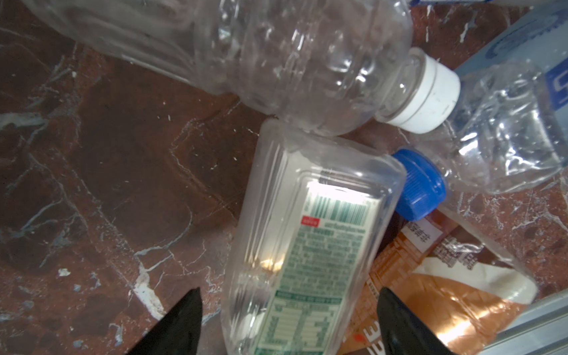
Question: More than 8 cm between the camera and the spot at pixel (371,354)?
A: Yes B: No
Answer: A

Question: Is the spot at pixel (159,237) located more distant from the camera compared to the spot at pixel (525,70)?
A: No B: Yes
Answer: B

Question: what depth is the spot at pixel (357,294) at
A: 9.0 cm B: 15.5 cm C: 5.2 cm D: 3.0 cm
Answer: A

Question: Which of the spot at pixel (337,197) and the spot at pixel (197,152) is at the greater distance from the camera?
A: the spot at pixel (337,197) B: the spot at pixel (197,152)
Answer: B

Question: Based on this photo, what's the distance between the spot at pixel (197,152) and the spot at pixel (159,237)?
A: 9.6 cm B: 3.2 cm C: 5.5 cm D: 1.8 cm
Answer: C

